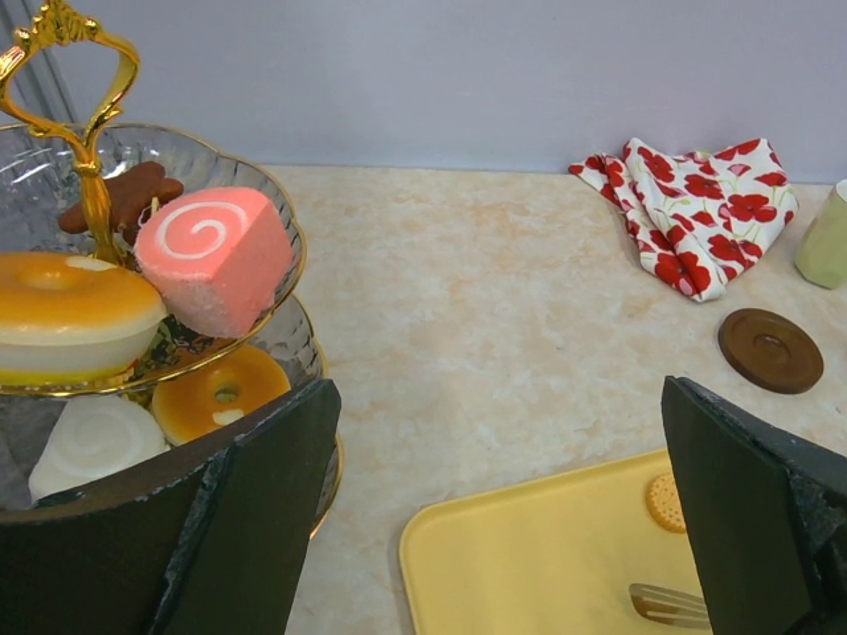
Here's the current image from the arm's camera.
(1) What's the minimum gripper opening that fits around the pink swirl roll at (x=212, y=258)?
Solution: Measured across, the pink swirl roll at (x=212, y=258) comes to 5.7 cm.
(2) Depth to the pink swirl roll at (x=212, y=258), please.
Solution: The camera sees the pink swirl roll at (x=212, y=258) at a depth of 21.4 cm.
